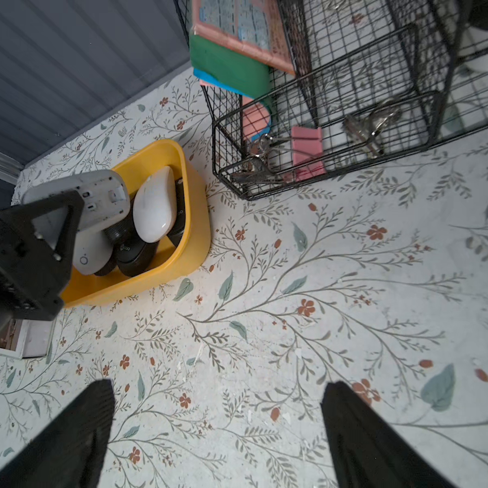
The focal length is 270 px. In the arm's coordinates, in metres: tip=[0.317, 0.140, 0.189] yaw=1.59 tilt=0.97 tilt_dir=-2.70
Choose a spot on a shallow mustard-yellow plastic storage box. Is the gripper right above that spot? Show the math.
Shallow mustard-yellow plastic storage box: pixel (171, 261)
Where the gripper would land: (327, 374)
Gap right in the picture ≈ -0.126 m
Gap up in the picture ≈ 0.096 m
Picture right, in the arm's axes = (cos(yaw), sin(yaw)) = (cos(1.59), sin(1.59)) = (-0.019, 1.000)
Picture up, in the arm's axes = (-sin(yaw), cos(yaw)) = (-1.000, -0.019)
Move = gap right · picture right + gap up · picture up = -0.126 · (-0.019, 1.000) + 0.096 · (-1.000, -0.019) = (-0.094, -0.128) m
New position = tip + move = (0.317, 0.140) + (-0.094, -0.128) = (0.223, 0.012) m
Distance to move = √((-0.094)² + (-0.128)²) = 0.159 m
Lined up (within 0.02 m)? 0.159 ≥ 0.02, so no
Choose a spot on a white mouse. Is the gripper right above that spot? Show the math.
White mouse: pixel (155, 209)
Where the gripper would land: (327, 374)
Gap right in the picture ≈ -0.160 m
Gap up in the picture ≈ 0.163 m
Picture right, in the arm's axes = (cos(yaw), sin(yaw)) = (cos(1.59), sin(1.59)) = (-0.019, 1.000)
Picture up, in the arm's axes = (-sin(yaw), cos(yaw)) = (-1.000, -0.019)
Move = gap right · picture right + gap up · picture up = -0.160 · (-0.019, 1.000) + 0.163 · (-1.000, -0.019) = (-0.160, -0.163) m
New position = tip + move = (0.317, 0.140) + (-0.160, -0.163) = (0.157, -0.023) m
Distance to move = √((-0.160)² + (-0.163)²) = 0.228 m
Lined up (within 0.02 m)? 0.228 ≥ 0.02, so no
